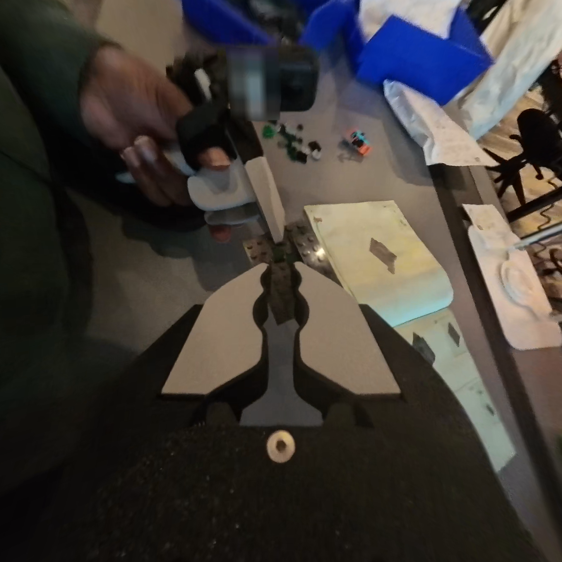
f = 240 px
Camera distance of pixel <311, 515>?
4.1 centimeters
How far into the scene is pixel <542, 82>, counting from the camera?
131.7 centimeters
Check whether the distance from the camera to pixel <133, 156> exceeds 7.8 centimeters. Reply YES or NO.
YES
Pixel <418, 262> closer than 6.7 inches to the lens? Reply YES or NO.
NO
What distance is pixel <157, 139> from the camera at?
18.1 centimeters
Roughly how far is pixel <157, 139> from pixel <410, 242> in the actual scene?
34.4 centimeters
